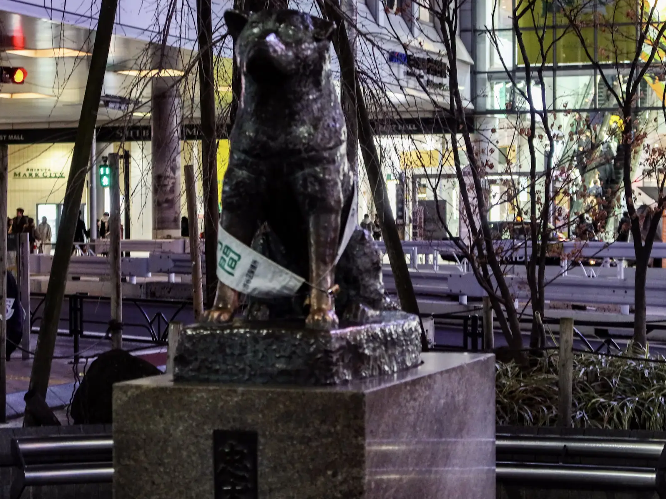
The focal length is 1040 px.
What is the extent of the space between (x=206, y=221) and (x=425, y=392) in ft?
13.5

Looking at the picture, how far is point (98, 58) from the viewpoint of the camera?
6277mm

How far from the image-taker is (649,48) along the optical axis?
21168 millimetres

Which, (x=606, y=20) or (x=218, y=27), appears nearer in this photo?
(x=218, y=27)

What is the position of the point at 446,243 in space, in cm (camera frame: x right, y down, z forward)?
(154, -8, 1415)

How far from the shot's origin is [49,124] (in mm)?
38595

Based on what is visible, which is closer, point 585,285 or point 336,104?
point 336,104

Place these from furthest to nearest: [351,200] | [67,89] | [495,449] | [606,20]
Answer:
[67,89]
[606,20]
[495,449]
[351,200]

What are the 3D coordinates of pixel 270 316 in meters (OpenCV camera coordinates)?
(-0.21, 0.23, 3.52)

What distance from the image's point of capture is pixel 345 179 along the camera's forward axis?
3476 mm

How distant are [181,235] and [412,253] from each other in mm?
11536

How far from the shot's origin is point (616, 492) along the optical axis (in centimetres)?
495

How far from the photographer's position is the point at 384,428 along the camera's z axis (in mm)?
3008

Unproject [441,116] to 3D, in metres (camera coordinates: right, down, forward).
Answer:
(0.69, -0.84, 6.62)

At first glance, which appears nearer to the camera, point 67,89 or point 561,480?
point 561,480

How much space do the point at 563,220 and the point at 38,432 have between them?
665cm

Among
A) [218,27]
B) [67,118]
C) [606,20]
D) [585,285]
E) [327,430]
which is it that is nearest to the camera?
[327,430]

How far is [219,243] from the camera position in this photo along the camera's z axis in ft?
10.9

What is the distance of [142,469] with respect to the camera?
3.13m

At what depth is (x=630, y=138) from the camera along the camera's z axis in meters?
9.20

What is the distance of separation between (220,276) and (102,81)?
340 centimetres

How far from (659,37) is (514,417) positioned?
3.75 m

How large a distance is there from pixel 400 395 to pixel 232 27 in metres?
1.27
